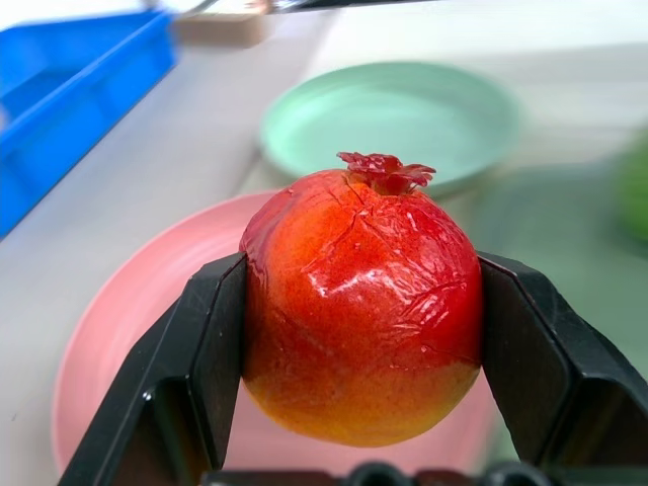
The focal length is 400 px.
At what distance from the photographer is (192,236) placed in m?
0.242

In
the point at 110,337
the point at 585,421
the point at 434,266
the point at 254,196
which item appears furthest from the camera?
the point at 254,196

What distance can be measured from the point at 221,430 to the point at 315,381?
0.020 m

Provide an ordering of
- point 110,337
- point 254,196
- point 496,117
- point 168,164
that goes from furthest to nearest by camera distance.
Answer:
point 168,164, point 496,117, point 254,196, point 110,337

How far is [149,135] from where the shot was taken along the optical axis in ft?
1.302

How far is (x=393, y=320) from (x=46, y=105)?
1.192ft

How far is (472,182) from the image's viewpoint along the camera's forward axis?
26.2 centimetres

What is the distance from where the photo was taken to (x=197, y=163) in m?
0.344

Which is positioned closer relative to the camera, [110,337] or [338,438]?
[338,438]

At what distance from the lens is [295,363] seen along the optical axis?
0.267 ft

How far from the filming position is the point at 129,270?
0.224 metres

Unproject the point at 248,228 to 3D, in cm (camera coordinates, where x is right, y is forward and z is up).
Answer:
(-1.9, 10.3, 0.4)

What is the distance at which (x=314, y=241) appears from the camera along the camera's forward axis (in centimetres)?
8.4

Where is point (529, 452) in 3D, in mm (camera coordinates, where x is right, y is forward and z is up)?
(36, 69, -36)

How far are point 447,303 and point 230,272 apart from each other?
4.5cm

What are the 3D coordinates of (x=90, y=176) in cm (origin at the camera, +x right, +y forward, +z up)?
(-20.9, 35.4, 6.1)

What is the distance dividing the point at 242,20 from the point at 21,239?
38.3cm

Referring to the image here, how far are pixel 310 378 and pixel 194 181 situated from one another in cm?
27.4

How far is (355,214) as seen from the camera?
87mm

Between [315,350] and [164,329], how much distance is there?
2.9 centimetres

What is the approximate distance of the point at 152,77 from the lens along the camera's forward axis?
473 millimetres

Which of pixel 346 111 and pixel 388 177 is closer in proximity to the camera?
pixel 388 177

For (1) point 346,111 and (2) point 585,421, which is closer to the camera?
(2) point 585,421
